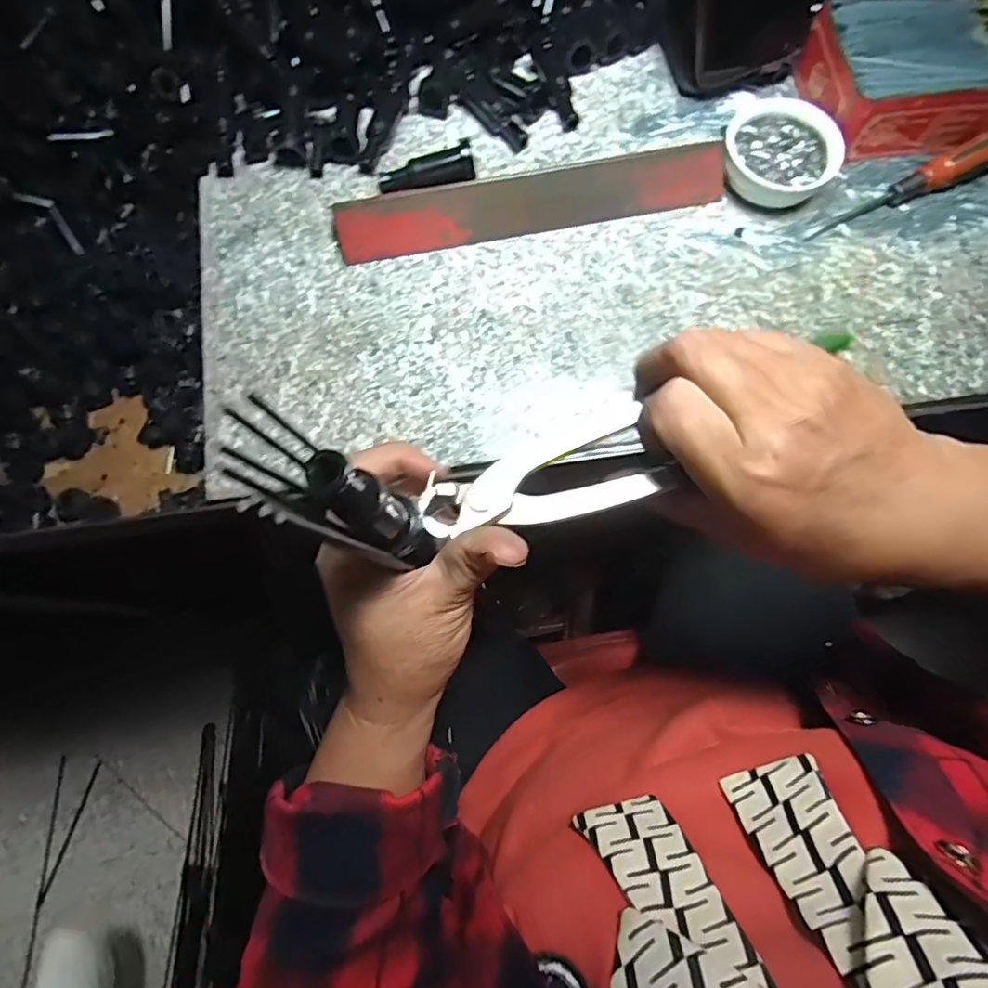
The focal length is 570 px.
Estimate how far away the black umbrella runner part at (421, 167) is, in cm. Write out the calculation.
Opposite edges: (379, 179), (473, 160)
True size ≈ 6.5 cm
Apparent size = √((473 - 379)² + (179 - 160)²) = 96 px
Depth = focal length · true size / apparent size = 570 · 6.5 / 96 = 38.6 cm
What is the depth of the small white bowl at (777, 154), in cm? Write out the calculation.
Opposite edges: (724, 152), (845, 152)
True size ≈ 8.1 cm
Apparent size = 845 - 724 = 121 px
Depth = focal length · true size / apparent size = 570 · 8.1 / 121 = 38.2 cm
